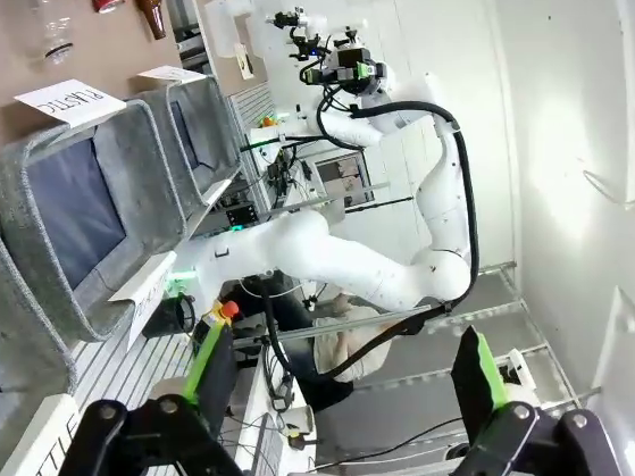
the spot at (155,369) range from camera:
0.8 metres.
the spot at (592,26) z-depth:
1.6 metres.
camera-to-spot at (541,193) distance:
3.0 metres.
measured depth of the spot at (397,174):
3.7 metres.
